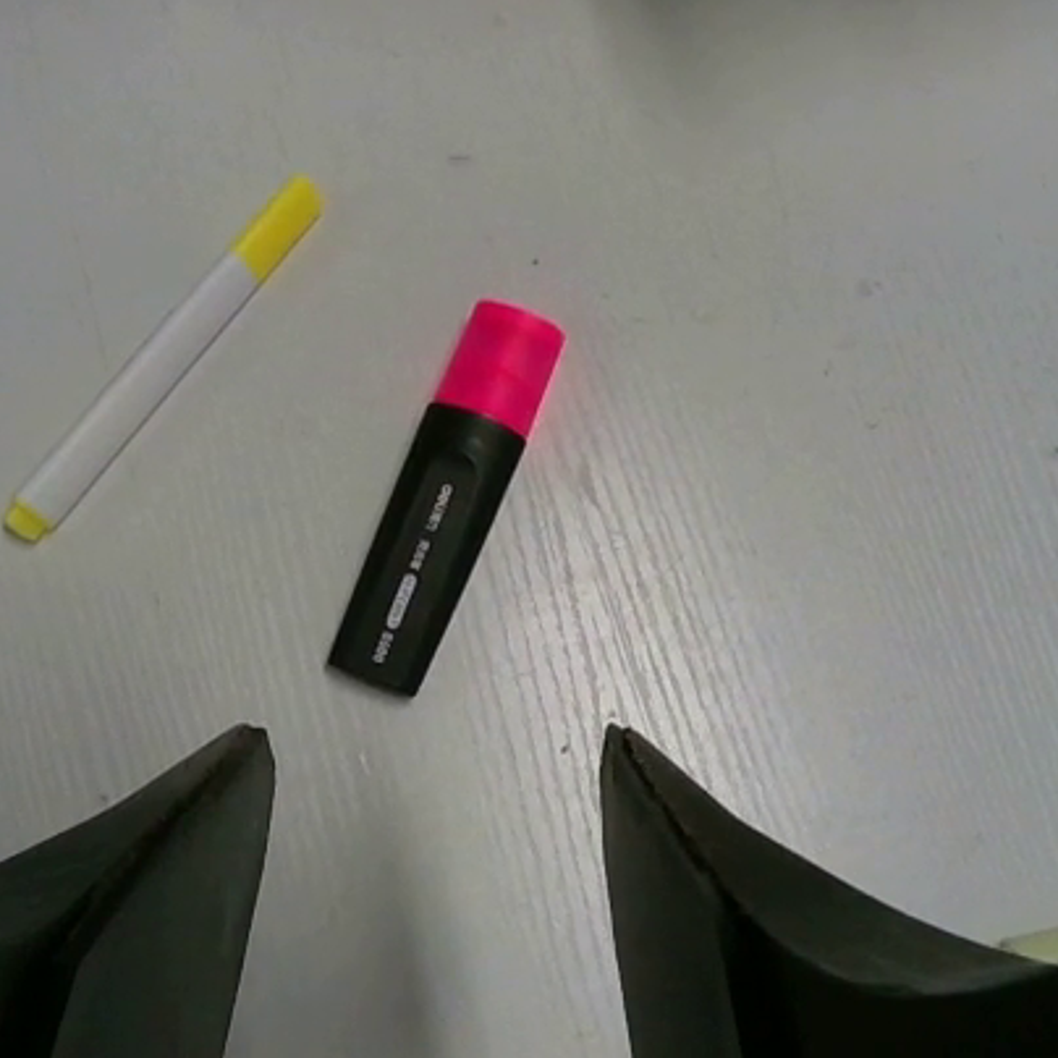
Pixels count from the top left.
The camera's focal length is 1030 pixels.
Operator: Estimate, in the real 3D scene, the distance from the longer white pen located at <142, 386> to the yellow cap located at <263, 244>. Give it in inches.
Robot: roughly 2 inches
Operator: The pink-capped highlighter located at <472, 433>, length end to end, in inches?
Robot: I'd guess 4 inches.
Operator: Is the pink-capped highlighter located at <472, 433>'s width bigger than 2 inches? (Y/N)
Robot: N
